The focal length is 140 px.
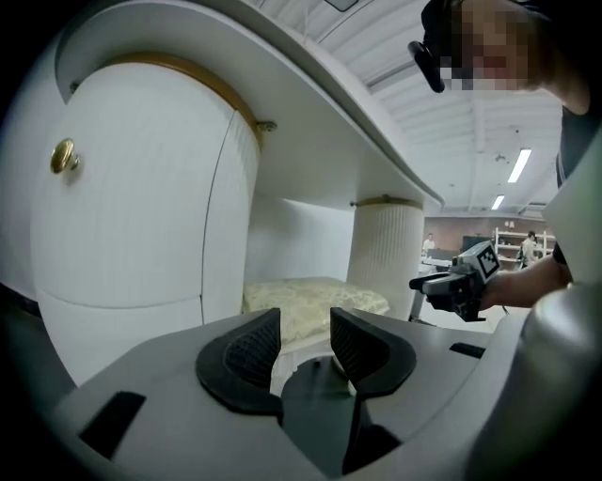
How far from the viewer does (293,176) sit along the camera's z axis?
1.234 feet

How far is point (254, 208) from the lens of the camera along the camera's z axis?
583mm

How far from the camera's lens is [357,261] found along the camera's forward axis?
20.00 inches

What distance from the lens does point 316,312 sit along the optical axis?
242 mm

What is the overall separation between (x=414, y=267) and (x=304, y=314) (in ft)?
1.36

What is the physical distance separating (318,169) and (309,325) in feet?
1.07

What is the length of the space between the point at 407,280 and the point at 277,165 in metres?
0.53

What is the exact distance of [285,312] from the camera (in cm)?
23.6

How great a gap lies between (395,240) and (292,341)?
424mm

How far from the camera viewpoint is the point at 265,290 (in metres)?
0.31

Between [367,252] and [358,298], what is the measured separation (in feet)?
0.69

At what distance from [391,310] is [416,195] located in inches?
15.08

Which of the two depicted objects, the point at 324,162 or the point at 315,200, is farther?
the point at 315,200

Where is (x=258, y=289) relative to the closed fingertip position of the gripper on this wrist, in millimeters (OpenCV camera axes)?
(-115, 63, 203)

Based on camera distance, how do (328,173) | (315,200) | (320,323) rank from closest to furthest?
(320,323), (328,173), (315,200)

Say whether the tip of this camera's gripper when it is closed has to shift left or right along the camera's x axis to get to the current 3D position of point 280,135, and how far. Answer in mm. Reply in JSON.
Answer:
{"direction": "left", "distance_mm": 47}

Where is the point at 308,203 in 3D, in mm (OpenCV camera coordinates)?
(20, -179, 675)

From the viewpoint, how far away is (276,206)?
0.64m

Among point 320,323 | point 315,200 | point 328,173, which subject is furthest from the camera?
point 315,200

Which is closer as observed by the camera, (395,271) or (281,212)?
(395,271)

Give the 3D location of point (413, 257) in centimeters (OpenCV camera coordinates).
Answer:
(36.6, 5.9, 40.6)

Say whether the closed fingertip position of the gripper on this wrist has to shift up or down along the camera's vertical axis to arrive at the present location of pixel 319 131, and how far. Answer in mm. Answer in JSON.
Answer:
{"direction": "up", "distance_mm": 222}

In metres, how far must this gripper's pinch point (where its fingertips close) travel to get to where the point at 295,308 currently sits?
0.16

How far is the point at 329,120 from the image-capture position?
0.16 meters

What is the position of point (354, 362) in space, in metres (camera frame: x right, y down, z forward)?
(0.029, 0.071, 0.065)

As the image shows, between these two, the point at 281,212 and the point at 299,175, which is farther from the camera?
the point at 281,212

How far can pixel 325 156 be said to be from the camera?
260 mm
